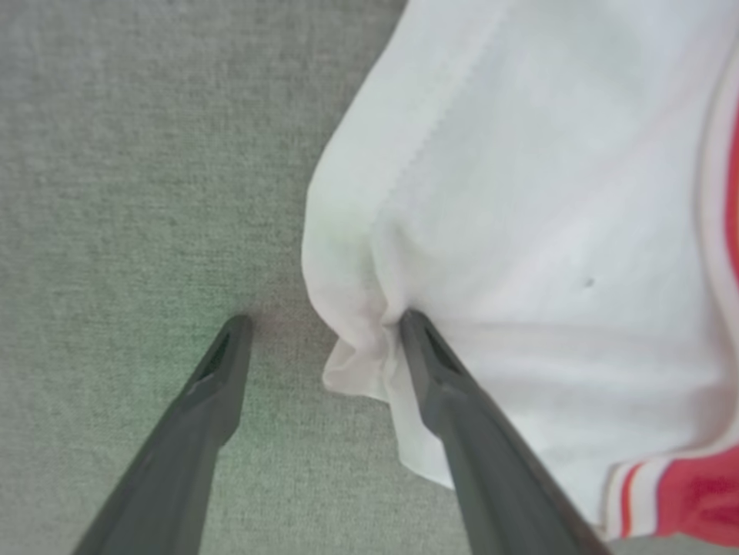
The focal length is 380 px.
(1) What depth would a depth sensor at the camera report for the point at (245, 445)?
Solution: 10.9 cm
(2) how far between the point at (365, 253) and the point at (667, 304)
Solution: 7.5 cm
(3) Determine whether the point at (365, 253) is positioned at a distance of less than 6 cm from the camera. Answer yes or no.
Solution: no
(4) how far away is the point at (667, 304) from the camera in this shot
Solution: 9.7 cm
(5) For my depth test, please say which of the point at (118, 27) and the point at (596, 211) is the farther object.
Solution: the point at (596, 211)
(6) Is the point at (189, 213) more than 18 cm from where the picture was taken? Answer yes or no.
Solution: no
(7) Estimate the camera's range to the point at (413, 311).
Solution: 9.6 cm
